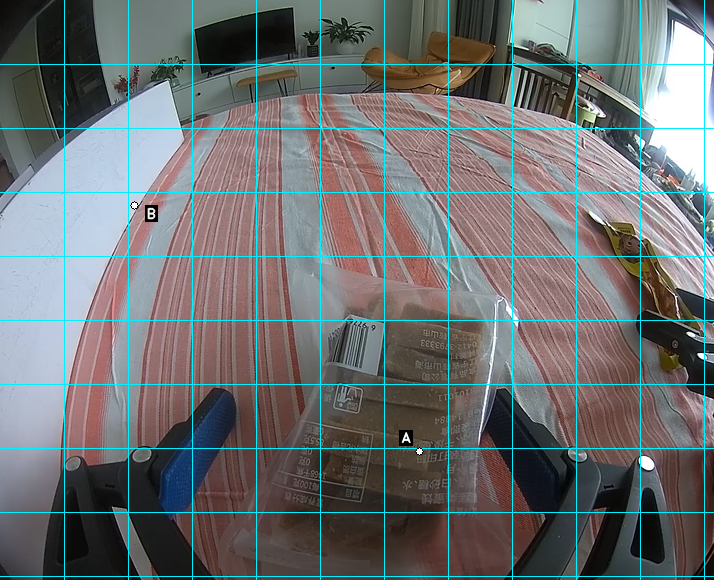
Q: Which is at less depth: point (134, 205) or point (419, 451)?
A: point (419, 451)
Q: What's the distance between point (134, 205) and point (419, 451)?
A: roughly 11.2 in
